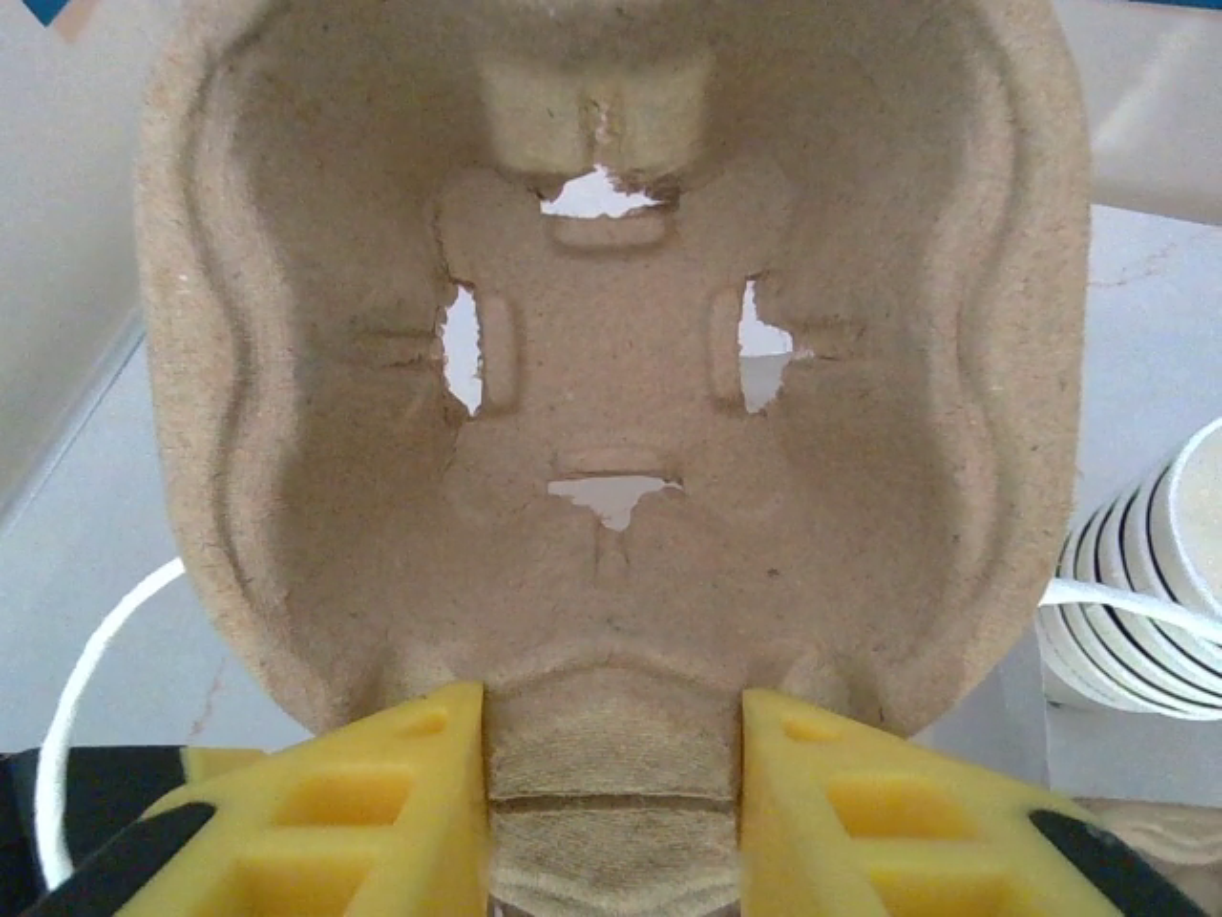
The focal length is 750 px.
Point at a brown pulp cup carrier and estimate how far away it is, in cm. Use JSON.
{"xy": [871, 161], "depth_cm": 9.4}
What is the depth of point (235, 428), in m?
0.084
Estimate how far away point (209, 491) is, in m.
0.083
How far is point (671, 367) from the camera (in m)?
0.122
